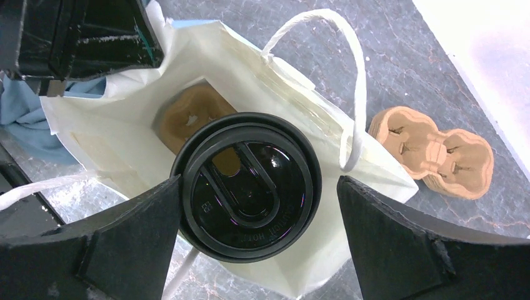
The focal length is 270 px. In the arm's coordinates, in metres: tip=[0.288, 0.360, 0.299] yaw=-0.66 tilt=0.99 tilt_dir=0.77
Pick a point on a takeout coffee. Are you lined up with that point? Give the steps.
Takeout coffee: at (247, 188)
Where the gripper would land if lowered straight down: (260, 181)
Gap right in the image ≈ -0.008 m
Gap up in the image ≈ -0.003 m
Image right, in the arm's axes = (cos(yaw), sin(yaw)) = (cos(-0.66), sin(-0.66)) = (0.790, -0.613)
Image up, in the arm's axes = (-sin(yaw), cos(yaw)) = (0.613, 0.790)
Move = gap right · image right + gap up · image up = -0.008 · (0.790, -0.613) + (-0.003) · (0.613, 0.790) = (-0.008, 0.003) m
Goal = tip + move = (0.288, 0.360) + (-0.008, 0.003) = (0.280, 0.363) m
Distance to move = √((-0.008)² + 0.003²) = 0.009 m
Lined up (within 0.02 m)? 0.009 < 0.02, so yes
